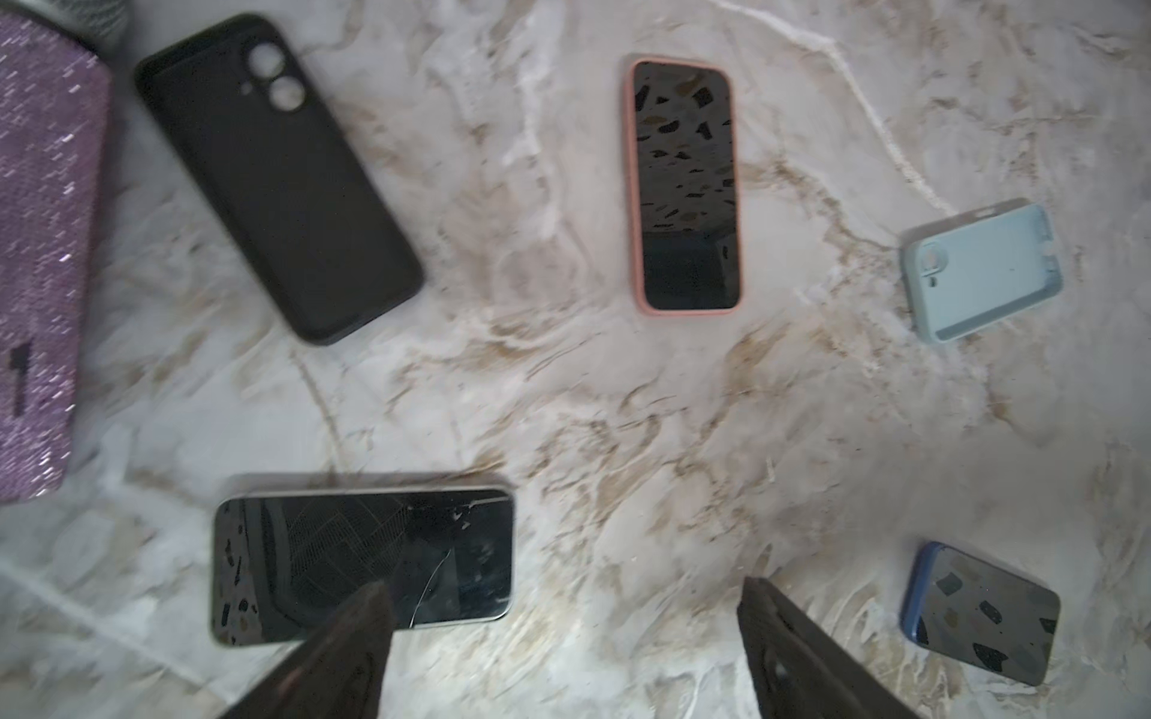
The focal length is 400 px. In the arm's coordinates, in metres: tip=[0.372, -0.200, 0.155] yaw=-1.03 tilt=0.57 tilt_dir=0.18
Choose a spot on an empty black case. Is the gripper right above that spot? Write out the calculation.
Empty black case: pixel (274, 180)
Where the gripper would land: (508, 489)
Error right in the image ≈ -0.121 m
Error up in the image ≈ 0.154 m
Image right, in the arm's axes = (cos(yaw), sin(yaw)) = (cos(-1.03), sin(-1.03)) = (0.515, -0.857)
Image up, in the arm's axes = (-sin(yaw), cos(yaw)) = (0.857, 0.515)
Move = error right × image right + error up × image up = -0.121 × (0.515, -0.857) + 0.154 × (0.857, 0.515) = (0.070, 0.183) m
Goal = tip + move = (0.372, -0.200) + (0.070, 0.183) = (0.442, -0.017) m
Distance to move = √(0.070² + 0.183²) = 0.196 m
Lined up (within 0.02 m)? 0.196 ≥ 0.02, so no
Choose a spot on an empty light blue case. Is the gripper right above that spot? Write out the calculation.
Empty light blue case: pixel (984, 274)
Where the gripper would land: (508, 489)
Error right in the image ≈ 0.370 m
Error up in the image ≈ 0.139 m
Image right, in the arm's axes = (cos(yaw), sin(yaw)) = (cos(-1.03), sin(-1.03)) = (0.515, -0.857)
Image up, in the arm's axes = (-sin(yaw), cos(yaw)) = (0.857, 0.515)
Move = error right × image right + error up × image up = 0.370 × (0.515, -0.857) + 0.139 × (0.857, 0.515) = (0.310, -0.246) m
Goal = tip + move = (0.372, -0.200) + (0.310, -0.246) = (0.682, -0.446) m
Distance to move = √(0.310² + (-0.246)²) = 0.396 m
Lined up (within 0.02 m)? 0.396 ≥ 0.02, so no
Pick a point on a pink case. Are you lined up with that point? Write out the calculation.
Pink case: pixel (685, 186)
Where the gripper would land: (508, 489)
Error right in the image ≈ 0.110 m
Error up in the image ≈ 0.173 m
Image right, in the arm's axes = (cos(yaw), sin(yaw)) = (cos(-1.03), sin(-1.03)) = (0.515, -0.857)
Image up, in the arm's axes = (-sin(yaw), cos(yaw)) = (0.857, 0.515)
Move = error right × image right + error up × image up = 0.110 × (0.515, -0.857) + 0.173 × (0.857, 0.515) = (0.205, -0.005) m
Goal = tip + move = (0.372, -0.200) + (0.205, -0.005) = (0.577, -0.205) m
Distance to move = √(0.205² + (-0.005)²) = 0.205 m
Lined up (within 0.02 m)? 0.205 ≥ 0.02, so no
